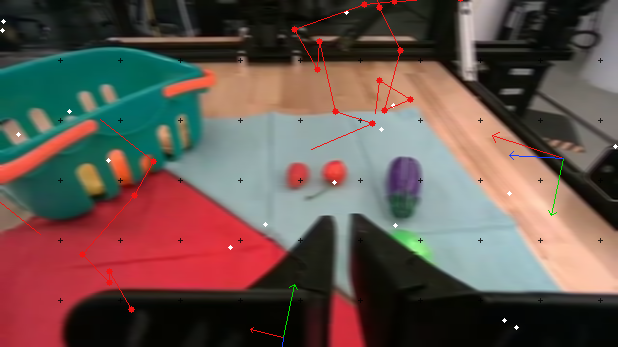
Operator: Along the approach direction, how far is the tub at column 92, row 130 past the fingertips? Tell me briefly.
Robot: 147 millimetres.
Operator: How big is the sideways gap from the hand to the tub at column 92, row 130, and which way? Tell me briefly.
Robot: Should be 186 millimetres to the left.
